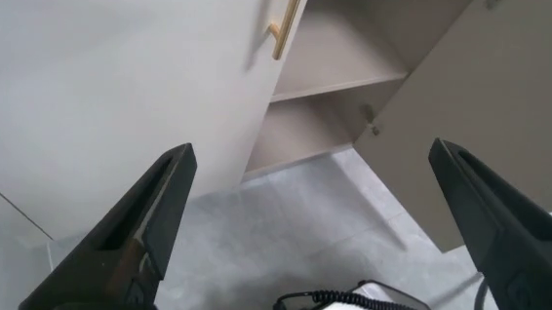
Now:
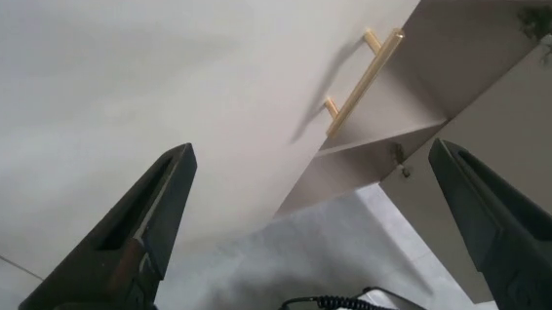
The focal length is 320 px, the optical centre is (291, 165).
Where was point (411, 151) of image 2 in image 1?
[379, 108]
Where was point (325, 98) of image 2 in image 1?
[267, 23]
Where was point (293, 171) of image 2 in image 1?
[254, 111]
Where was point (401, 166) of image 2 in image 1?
[371, 125]
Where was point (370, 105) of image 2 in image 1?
[332, 58]
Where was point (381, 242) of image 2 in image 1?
[357, 202]
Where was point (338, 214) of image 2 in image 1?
[315, 177]
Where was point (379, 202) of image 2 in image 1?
[355, 166]
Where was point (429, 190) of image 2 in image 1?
[396, 145]
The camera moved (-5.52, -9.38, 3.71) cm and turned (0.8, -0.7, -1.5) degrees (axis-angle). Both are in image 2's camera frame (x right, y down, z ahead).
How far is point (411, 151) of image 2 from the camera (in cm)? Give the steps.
Match in image 1: (379, 108)
Lens distortion: small
Without the rotation = (379, 108) rotated by (-0.8, 0.7, 1.5) degrees = (384, 115)
Shift in y = 115 − 151 = -36 px
Pixels from centre = 115 − 165 = -50 px
Depth = (focal length × move down − pixels from centre × move ahead) / shift = (320 × (-9.38) − (-50) × 3.71) / (-36) = (-3001.6 − (-185.5)) / (-36) = -2816.1 / (-36) = 78.2 cm
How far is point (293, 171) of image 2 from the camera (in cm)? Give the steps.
Match in image 1: (254, 111)
Lens distortion: small
Without the rotation = (254, 111) rotated by (-0.8, 0.7, 1.5) degrees = (259, 115)
Shift in y = 115 − 171 = -56 px
Pixels from centre = 115 − 165 = -50 px
Depth = (focal length × move down − pixels from centre × move ahead) / shift = (320 × (-9.38) − (-50) × 3.71) / (-56) = (-3001.6 − (-185.5)) / (-56) = -2816.1 / (-56) = 50.3 cm
